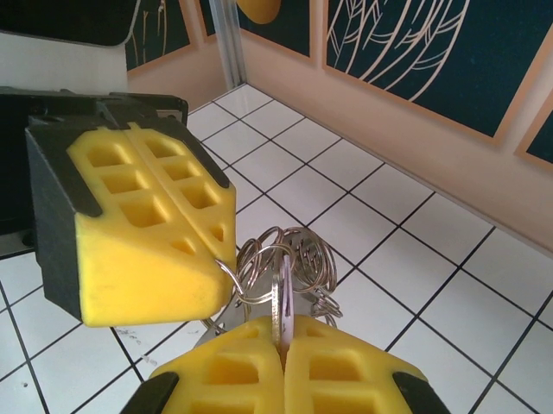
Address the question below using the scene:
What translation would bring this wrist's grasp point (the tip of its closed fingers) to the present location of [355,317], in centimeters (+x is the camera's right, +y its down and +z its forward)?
(9.9, 10.3, 34.2)

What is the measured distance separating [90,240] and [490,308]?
0.48m

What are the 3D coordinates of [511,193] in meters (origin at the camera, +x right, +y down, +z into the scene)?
(0.336, -0.024, 0.484)

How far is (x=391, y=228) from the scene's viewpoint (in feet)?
1.69

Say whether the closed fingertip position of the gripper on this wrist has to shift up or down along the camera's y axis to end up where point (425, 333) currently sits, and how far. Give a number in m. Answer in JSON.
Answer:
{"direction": "down", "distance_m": 0.116}

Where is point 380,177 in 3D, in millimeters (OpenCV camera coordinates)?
(179, -57, 585)

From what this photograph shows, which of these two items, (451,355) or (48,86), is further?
(451,355)

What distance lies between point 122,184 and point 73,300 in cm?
3.5

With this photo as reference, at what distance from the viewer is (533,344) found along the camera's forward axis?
0.40 meters

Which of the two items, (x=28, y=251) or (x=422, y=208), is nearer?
(x=28, y=251)

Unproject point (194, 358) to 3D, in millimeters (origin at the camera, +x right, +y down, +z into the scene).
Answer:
(-16, 30, 69)

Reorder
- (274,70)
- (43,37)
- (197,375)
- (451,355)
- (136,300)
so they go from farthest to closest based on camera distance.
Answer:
(274,70) → (451,355) → (43,37) → (136,300) → (197,375)

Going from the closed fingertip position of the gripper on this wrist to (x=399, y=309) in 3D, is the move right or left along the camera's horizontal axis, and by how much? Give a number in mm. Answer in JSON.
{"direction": "right", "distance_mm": 157}

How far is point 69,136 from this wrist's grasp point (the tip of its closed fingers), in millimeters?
83

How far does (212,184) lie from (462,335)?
0.42 meters

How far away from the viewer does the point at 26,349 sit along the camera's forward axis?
1.451 ft

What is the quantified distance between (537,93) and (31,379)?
69.9 cm

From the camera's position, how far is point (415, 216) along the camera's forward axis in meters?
0.53

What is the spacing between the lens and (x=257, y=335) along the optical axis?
0.08 meters

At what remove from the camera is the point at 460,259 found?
474 mm

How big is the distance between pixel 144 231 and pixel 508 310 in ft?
1.59

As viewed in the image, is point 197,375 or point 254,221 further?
point 254,221

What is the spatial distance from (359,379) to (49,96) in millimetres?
122

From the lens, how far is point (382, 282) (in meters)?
0.46

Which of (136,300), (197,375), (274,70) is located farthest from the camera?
(274,70)

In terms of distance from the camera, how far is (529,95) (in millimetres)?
401

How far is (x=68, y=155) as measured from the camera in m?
0.09
